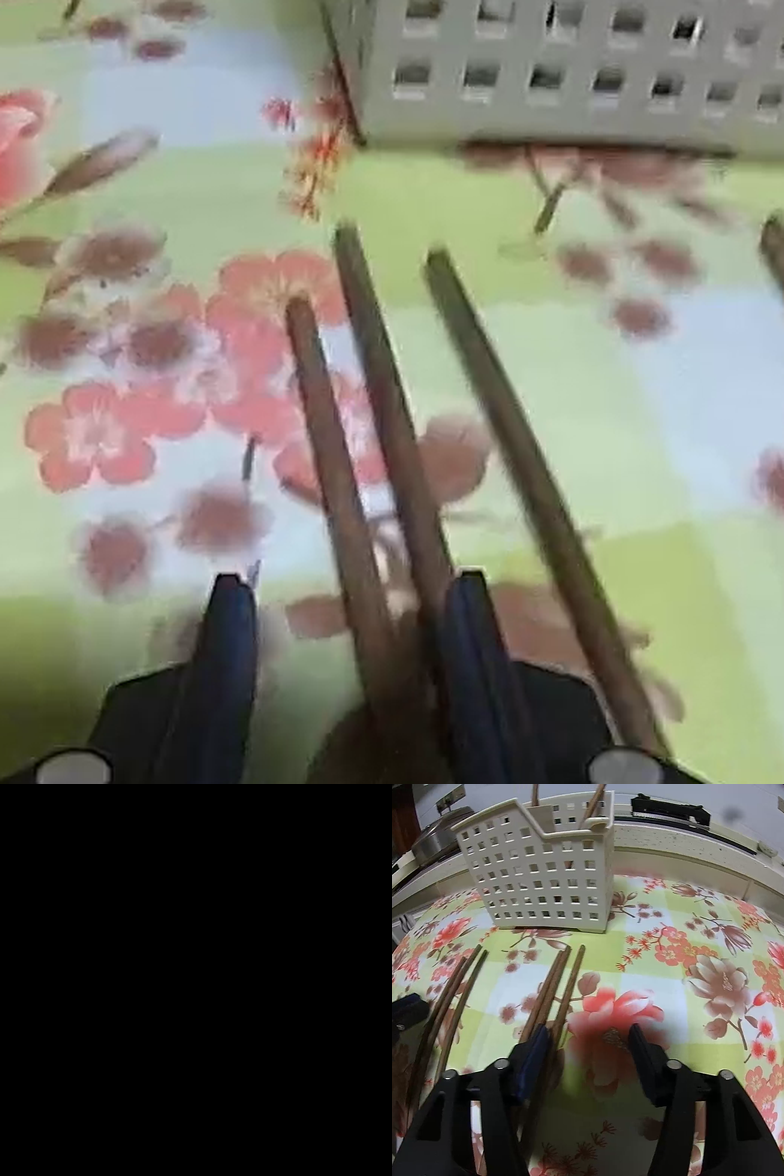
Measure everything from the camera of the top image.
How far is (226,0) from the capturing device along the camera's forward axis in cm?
26.6

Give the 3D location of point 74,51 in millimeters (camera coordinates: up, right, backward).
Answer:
(97, -90, -239)

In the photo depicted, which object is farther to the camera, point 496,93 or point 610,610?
point 496,93

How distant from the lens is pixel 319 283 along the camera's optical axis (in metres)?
0.195

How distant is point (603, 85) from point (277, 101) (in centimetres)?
8.5

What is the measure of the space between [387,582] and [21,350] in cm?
8.5

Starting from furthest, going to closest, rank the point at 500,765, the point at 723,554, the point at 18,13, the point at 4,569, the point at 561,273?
the point at 18,13 → the point at 561,273 → the point at 723,554 → the point at 4,569 → the point at 500,765

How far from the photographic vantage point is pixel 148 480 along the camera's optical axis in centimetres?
15.9

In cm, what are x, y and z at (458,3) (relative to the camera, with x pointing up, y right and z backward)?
(8.6, 1.5, -19.3)

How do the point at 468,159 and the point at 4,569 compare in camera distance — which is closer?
the point at 4,569

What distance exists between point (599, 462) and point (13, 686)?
0.114 m

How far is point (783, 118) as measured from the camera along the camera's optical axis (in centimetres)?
23.5

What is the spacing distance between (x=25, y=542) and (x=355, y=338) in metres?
0.077

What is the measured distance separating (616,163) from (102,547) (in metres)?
0.166

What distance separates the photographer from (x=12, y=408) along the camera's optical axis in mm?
164

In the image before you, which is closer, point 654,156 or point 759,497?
point 759,497

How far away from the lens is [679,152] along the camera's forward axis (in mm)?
246

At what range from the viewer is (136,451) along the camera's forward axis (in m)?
0.162

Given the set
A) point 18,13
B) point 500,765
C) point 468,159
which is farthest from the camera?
point 18,13

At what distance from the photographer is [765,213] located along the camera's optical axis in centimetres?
23.7

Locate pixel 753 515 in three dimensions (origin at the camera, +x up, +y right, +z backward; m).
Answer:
(-0.025, 0.072, -0.173)

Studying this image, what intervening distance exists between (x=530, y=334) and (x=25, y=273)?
10.9cm

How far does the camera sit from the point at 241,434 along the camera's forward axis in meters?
0.168
